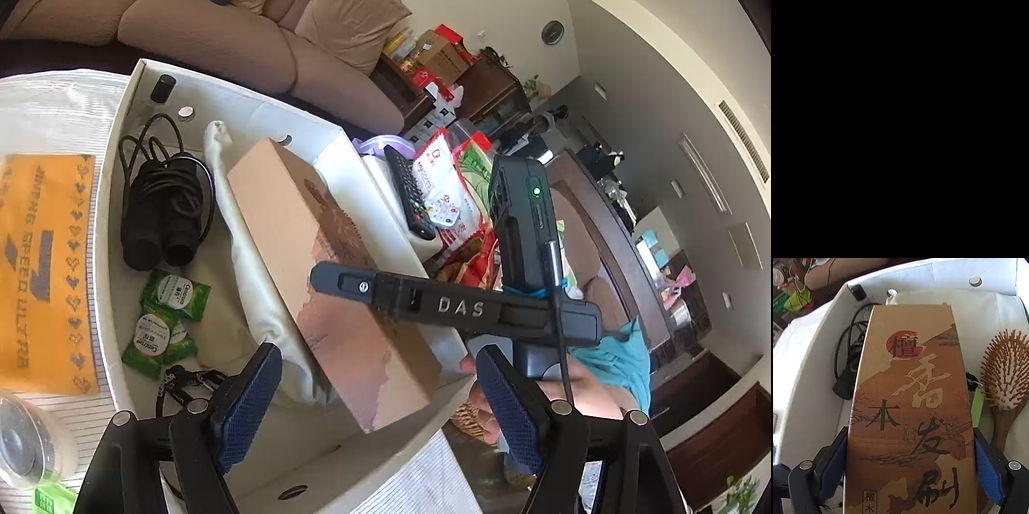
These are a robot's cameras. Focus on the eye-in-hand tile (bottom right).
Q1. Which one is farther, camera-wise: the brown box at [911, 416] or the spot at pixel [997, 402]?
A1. Probably the spot at pixel [997, 402].

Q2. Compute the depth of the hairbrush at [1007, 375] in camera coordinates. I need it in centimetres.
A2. 16.1 centimetres or so.

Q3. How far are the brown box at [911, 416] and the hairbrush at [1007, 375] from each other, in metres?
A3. 0.121 metres or so.

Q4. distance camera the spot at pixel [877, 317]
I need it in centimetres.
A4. It's roughly 15.2 centimetres from the lens.

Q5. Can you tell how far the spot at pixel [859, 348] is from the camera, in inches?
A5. 9.4 inches or so.

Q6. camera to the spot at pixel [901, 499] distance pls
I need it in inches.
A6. About 3.3 inches from the camera.

